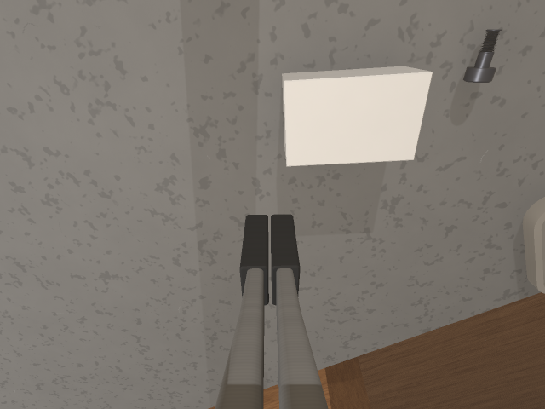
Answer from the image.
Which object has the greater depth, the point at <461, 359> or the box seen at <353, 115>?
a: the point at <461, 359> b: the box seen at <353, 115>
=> a: the point at <461, 359>
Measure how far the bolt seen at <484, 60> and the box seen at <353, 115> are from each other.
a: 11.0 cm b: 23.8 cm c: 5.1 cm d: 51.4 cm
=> a: 11.0 cm
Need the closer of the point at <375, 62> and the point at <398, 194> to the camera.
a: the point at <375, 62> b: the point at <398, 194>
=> a: the point at <375, 62>
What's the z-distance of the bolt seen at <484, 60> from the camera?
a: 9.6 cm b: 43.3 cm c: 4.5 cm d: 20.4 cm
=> d: 20.4 cm
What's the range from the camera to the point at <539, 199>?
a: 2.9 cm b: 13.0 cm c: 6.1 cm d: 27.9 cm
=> d: 27.9 cm
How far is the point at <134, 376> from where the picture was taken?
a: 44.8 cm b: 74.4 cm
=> a: 44.8 cm
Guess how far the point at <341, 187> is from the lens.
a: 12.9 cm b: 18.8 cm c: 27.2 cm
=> c: 27.2 cm
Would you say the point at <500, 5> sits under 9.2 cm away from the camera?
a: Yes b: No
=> b: No
